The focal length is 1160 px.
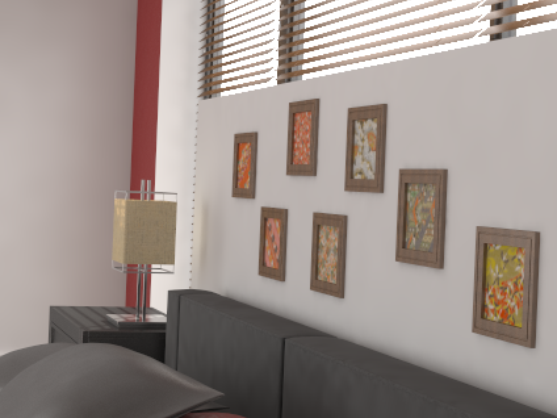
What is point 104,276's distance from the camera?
5541mm

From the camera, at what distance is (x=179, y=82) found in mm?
5123

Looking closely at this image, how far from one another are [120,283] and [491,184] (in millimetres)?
3563

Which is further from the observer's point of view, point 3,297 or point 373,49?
point 3,297

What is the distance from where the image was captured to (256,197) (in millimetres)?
3485

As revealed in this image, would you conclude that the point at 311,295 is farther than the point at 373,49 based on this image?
No

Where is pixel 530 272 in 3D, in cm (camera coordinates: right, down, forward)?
(43, 11, 208)

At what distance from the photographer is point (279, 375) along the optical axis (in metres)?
2.72

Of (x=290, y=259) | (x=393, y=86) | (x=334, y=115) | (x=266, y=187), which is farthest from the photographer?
(x=266, y=187)

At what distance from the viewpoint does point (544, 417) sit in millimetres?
1886

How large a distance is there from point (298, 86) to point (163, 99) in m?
2.00

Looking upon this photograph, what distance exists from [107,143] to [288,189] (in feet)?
8.05

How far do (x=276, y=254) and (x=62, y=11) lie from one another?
8.49 feet

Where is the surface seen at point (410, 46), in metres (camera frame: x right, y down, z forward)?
(0.35, -0.44, 3.21)

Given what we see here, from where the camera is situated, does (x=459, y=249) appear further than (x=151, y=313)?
No

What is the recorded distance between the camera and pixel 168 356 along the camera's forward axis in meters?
3.66

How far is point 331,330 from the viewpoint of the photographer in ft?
9.57

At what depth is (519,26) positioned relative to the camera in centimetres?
266

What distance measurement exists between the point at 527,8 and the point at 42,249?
131 inches

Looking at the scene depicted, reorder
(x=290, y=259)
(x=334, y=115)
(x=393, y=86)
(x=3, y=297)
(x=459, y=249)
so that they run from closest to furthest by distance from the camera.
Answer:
(x=459, y=249)
(x=393, y=86)
(x=334, y=115)
(x=290, y=259)
(x=3, y=297)

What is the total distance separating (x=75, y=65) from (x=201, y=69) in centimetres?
70

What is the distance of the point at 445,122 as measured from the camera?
7.86ft

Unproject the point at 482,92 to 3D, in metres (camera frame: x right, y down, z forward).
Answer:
(0.38, -0.22, 2.26)
